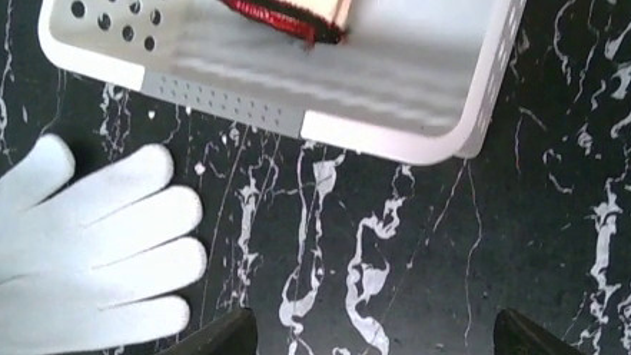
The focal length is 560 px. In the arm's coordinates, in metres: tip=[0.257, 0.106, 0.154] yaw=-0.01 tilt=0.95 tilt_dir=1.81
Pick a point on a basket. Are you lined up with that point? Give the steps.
Basket: at (130, 17)
Going straight down, the gripper lands at: (469, 297)
Gap right in the image ≈ -0.170 m
Gap up in the image ≈ 0.145 m
Image right, in the arm's axes = (cos(yaw), sin(yaw)) = (cos(-0.01), sin(-0.01)) = (1.000, -0.010)
Image up, in the arm's axes = (-sin(yaw), cos(yaw)) = (0.010, 1.000)
Move = gap right × image right + gap up × image up = -0.170 × (1.000, -0.010) + 0.145 × (0.010, 1.000) = (-0.169, 0.147) m
Target = tip + move = (0.257, 0.106) + (-0.169, 0.147) = (0.088, 0.253) m
Length of the move = √((-0.169)² + 0.147²) = 0.224 m
Lined up (within 0.02 m)? 0.224 ≥ 0.02, so no
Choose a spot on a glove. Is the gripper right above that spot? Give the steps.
Glove: at (55, 275)
Going straight down, the gripper lands at: (469, 297)
Gap right in the image ≈ -0.259 m
Gap up in the image ≈ 0.008 m
Image right, in the arm's axes = (cos(yaw), sin(yaw)) = (cos(-0.01), sin(-0.01)) = (1.000, -0.010)
Image up, in the arm's axes = (-sin(yaw), cos(yaw)) = (0.010, 1.000)
Move = gap right × image right + gap up × image up = -0.259 × (1.000, -0.010) + 0.008 × (0.010, 1.000) = (-0.259, 0.011) m
Target = tip + move = (0.257, 0.106) + (-0.259, 0.011) = (-0.002, 0.117) m
Length of the move = √((-0.259)² + 0.011²) = 0.259 m
Lined up (within 0.02 m)? 0.259 ≥ 0.02, so no
